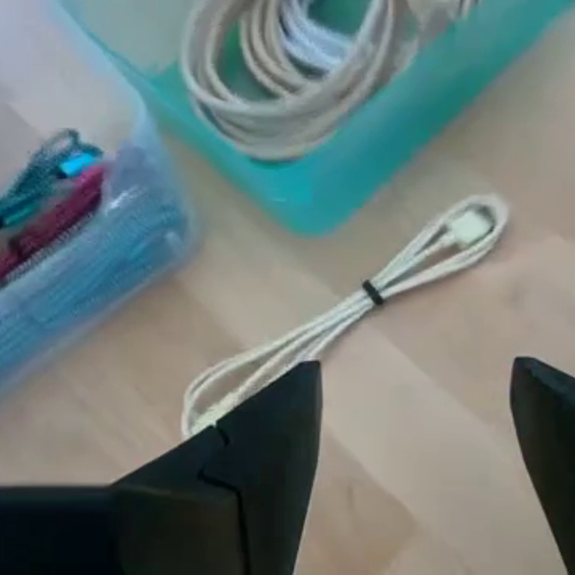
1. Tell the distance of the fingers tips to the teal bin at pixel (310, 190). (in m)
0.133 m
